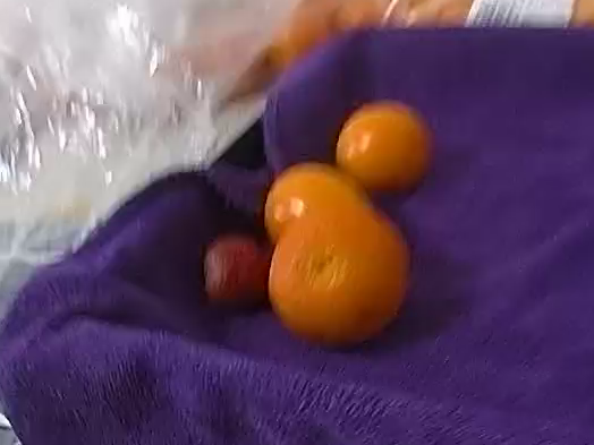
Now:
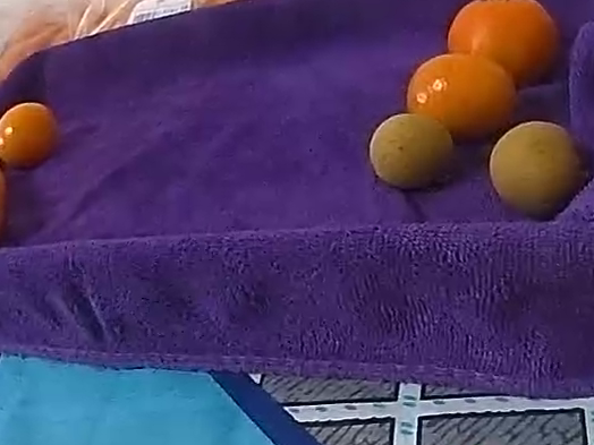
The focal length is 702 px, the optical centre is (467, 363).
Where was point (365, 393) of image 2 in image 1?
out of view
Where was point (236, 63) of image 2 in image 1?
out of view
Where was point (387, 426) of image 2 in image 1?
out of view
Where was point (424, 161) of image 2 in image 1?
out of view
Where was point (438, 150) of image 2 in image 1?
out of view
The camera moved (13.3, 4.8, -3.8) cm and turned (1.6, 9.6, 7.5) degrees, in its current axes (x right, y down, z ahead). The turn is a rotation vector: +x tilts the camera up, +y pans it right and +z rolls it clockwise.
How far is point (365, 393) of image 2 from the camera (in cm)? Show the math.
In image 1: out of view, so can't triangulate
Depth ≈ 16.5 cm
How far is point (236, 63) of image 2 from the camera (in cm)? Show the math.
In image 1: out of view, so can't triangulate
Depth ≈ 31.1 cm
